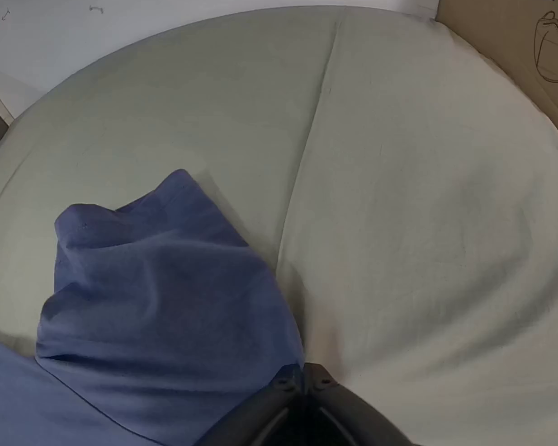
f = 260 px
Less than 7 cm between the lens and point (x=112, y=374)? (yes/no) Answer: no
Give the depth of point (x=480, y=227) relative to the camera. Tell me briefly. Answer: Maybe 13.4 cm.
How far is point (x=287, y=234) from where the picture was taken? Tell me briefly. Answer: Looks like 14.5 cm.
